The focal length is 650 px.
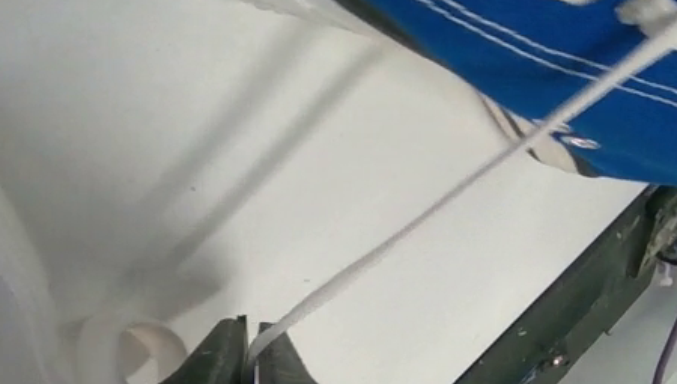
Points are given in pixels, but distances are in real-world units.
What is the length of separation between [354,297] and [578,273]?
0.203 metres

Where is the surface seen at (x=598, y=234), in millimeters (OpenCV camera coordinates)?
(138, 23, 362)

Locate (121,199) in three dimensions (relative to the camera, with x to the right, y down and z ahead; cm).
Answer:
(-4.3, 0.1, 12.6)

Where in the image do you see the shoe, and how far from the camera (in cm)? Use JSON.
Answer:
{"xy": [531, 26], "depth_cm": 11.4}

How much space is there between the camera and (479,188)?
0.237 meters

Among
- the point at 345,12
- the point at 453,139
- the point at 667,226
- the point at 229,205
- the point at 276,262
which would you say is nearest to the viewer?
the point at 345,12

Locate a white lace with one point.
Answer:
(370, 256)

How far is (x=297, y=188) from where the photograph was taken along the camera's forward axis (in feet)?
0.537

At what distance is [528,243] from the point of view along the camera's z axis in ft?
0.972

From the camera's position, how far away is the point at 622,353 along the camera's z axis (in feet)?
1.875

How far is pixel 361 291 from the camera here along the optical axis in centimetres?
20.9

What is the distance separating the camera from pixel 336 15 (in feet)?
0.383

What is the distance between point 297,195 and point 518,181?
121 millimetres

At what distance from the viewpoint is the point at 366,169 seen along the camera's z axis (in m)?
0.182

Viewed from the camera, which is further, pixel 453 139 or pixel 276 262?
pixel 453 139

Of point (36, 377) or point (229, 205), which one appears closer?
point (36, 377)

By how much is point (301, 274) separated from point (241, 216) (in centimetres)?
3.5

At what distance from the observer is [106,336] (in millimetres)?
137
